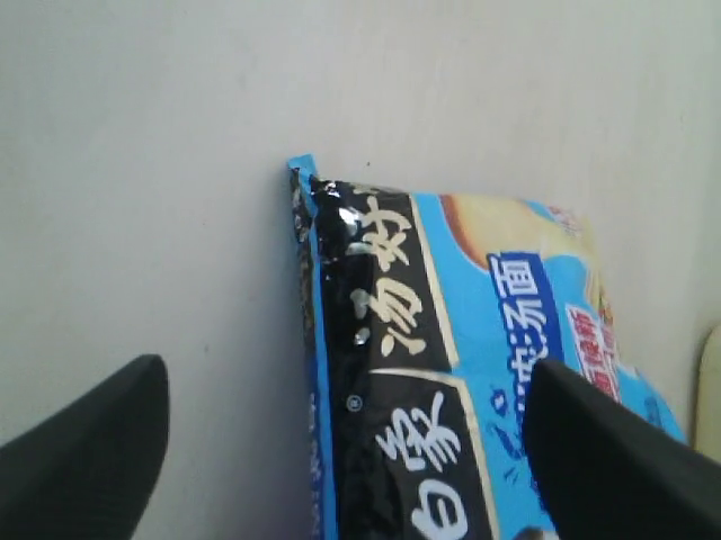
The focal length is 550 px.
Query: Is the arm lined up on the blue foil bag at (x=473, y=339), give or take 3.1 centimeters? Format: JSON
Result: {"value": false}
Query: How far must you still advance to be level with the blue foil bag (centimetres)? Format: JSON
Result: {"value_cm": 6}
